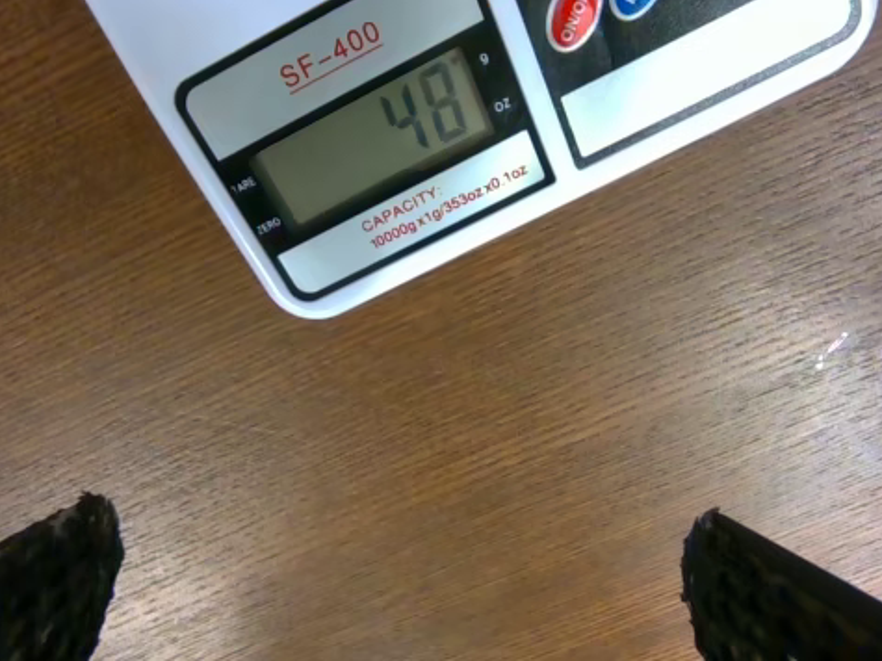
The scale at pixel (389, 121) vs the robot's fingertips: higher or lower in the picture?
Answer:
higher
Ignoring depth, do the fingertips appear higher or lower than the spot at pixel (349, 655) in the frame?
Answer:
higher
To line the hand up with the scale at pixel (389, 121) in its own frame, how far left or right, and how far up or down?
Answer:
left: 0.005 m, up: 0.055 m
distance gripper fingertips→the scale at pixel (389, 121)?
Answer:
0.088 m
